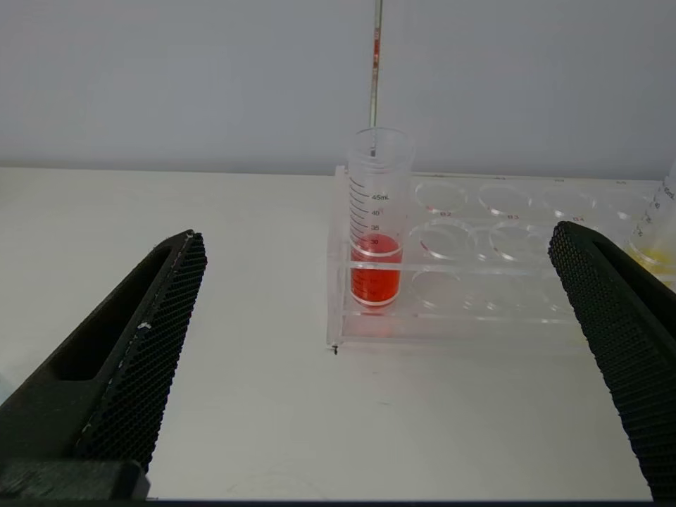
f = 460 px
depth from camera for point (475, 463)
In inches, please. Point (475, 463) lies at roughly 8.7 in from the camera.
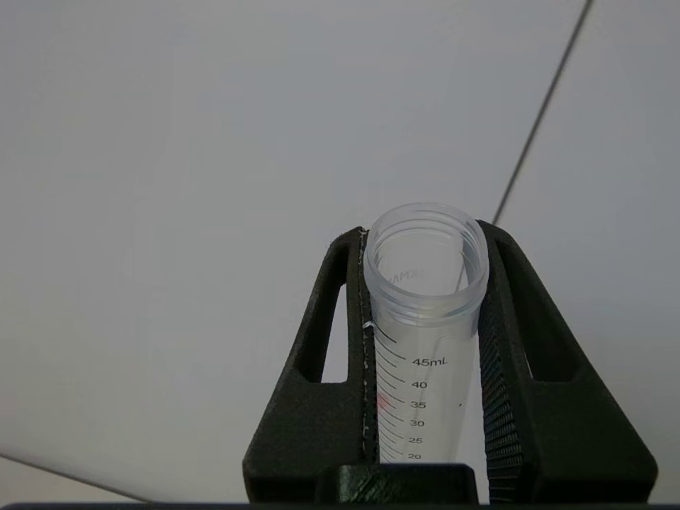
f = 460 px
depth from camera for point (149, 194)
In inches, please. Point (149, 194) lies at roughly 13.1 in from the camera.
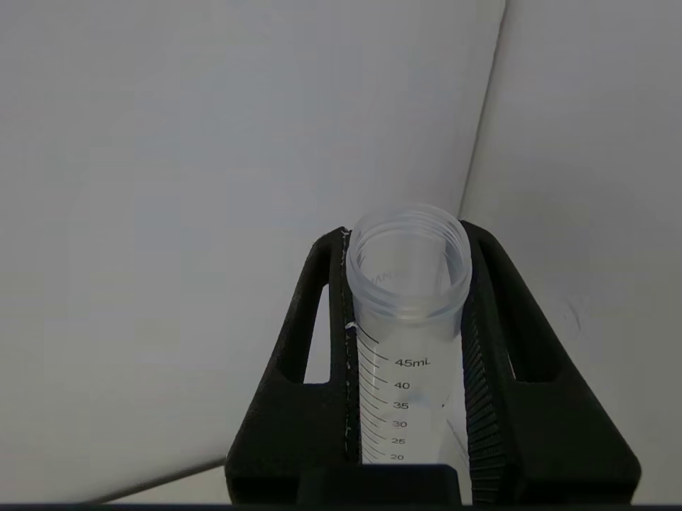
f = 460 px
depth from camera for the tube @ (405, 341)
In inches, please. The tube @ (405, 341) lies at roughly 5.7 in from the camera.
